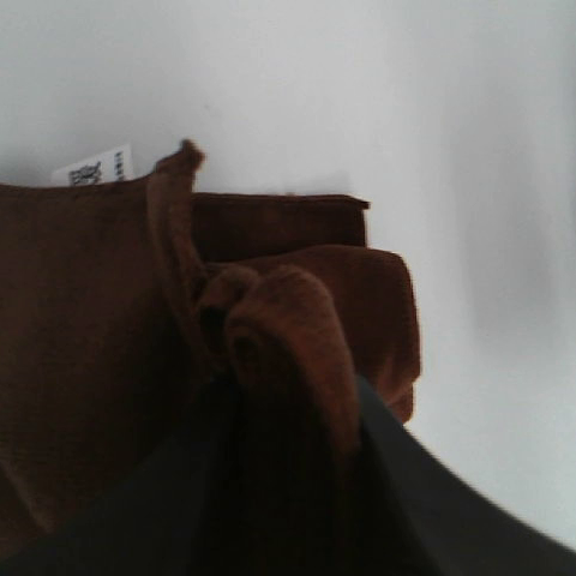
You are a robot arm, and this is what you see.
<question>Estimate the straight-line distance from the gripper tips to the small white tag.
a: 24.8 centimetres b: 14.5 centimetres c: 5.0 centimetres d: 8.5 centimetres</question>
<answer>b</answer>
